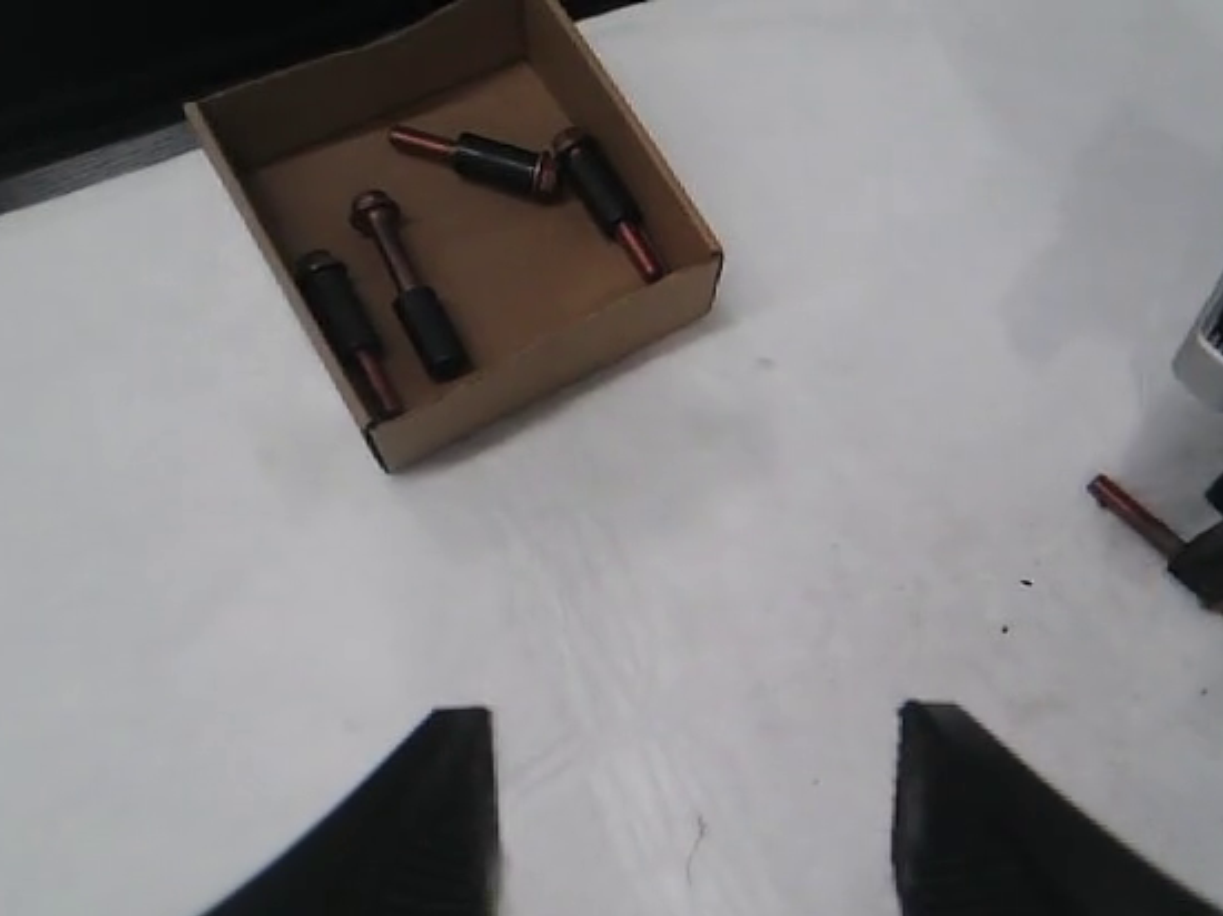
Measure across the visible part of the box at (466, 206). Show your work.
Real size ≈ 15.2 cm
Opposite edges: (378, 43), (563, 385)
Apparent size = sqrt((563 - 378)^2 + (385 - 43)^2) = 389 px
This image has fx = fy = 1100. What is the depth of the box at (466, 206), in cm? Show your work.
Depth = focal length * real size / apparent size = 1100 * 15.2 / 389 = 43.0 cm
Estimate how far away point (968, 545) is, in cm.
43.6
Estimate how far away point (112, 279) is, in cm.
43.6
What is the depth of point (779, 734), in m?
0.41
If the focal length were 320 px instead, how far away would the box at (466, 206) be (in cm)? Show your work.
Depth = focal length * real size / apparent size = 320 * 15.2 / 389 = 12.5 cm
